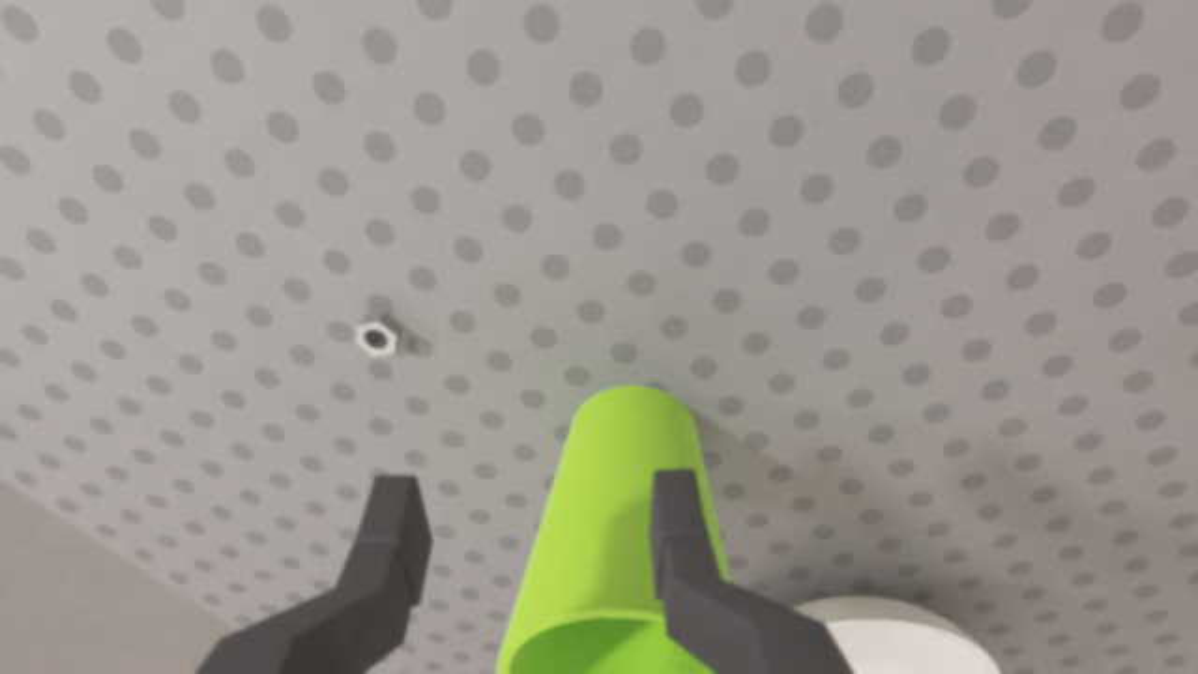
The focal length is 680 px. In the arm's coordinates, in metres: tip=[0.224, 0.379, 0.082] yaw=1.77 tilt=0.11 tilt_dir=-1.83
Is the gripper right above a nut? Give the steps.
Nut: pixel (375, 341)
Spot straight below the gripper: (584, 256)
Error right in the picture ~ -0.072 m
Error up in the picture ~ -0.033 m
Picture right, in the arm's axes = (cos(yaw), sin(yaw)) = (cos(1.77), sin(1.77)) = (-0.198, 0.980)
Picture up, in the arm's axes = (-sin(yaw), cos(yaw)) = (-0.980, -0.198)
Move = error right * picture right + error up * picture up = -0.072 * (-0.198, 0.980) + (-0.033) * (-0.980, -0.198) = (0.047, -0.064) m
New position = tip + move = (0.224, 0.379) + (0.047, -0.064) = (0.271, 0.315) m
Length of the move = sqrt(0.047**2 + (-0.064)**2) = 0.079 m
Lined up (within 0.02 m)? 0.079 >= 0.02, so no
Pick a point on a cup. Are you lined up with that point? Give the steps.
Cup: pixel (605, 545)
Spot straight below the gripper: (584, 256)
Error right in the picture ~ 0.012 m
Error up in the picture ~ -0.043 m
Picture right, in the arm's axes = (cos(yaw), sin(yaw)) = (cos(1.77), sin(1.77)) = (-0.198, 0.980)
Picture up, in the arm's axes = (-sin(yaw), cos(yaw)) = (-0.980, -0.198)
Move = error right * picture right + error up * picture up = 0.012 * (-0.198, 0.980) + (-0.043) * (-0.980, -0.198) = (0.040, 0.020) m
New position = tip + move = (0.224, 0.379) + (0.040, 0.020) = (0.264, 0.399) m
Length of the move = sqrt(0.040**2 + 0.020**2) = 0.045 m
Lined up (within 0.02 m)? 0.045 >= 0.02, so no
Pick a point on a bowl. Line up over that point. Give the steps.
Bowl: pixel (897, 643)
Spot straight below the gripper: (584, 256)
Error right in the picture ~ 0.141 m
Error up in the picture ~ -0.191 m
Picture right, in the arm's axes = (cos(yaw), sin(yaw)) = (cos(1.77), sin(1.77)) = (-0.198, 0.980)
Picture up, in the arm's axes = (-sin(yaw), cos(yaw)) = (-0.980, -0.198)
Move = error right * picture right + error up * picture up = 0.141 * (-0.198, 0.980) + (-0.191) * (-0.980, -0.198) = (0.159, 0.176) m
New position = tip + move = (0.224, 0.379) + (0.159, 0.176) = (0.383, 0.555) m
Length of the move = sqrt(0.159**2 + 0.176**2) = 0.237 m
Lined up before the move (within 0.02 m)? 0.237 >= 0.02, so no
